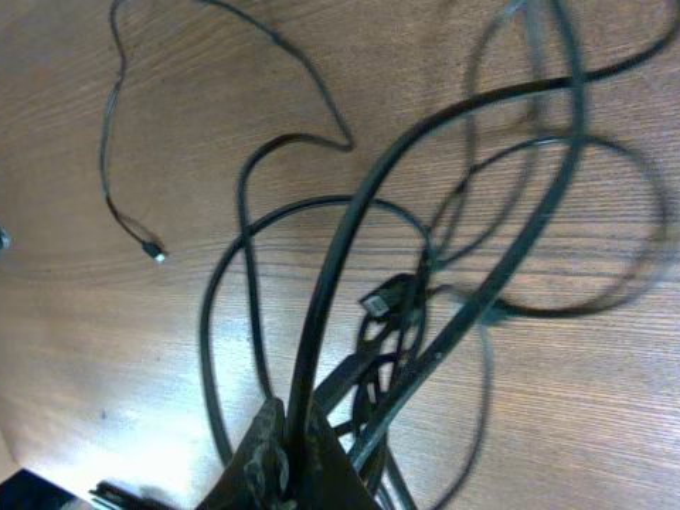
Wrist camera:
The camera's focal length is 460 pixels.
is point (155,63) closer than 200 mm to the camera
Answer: No.
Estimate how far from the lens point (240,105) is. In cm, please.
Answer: 31.6 cm.
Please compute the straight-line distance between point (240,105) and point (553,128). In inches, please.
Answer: 7.8 in.
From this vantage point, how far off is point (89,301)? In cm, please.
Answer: 50.2 cm.
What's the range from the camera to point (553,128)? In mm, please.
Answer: 231 mm.
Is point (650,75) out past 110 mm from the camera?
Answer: Yes.
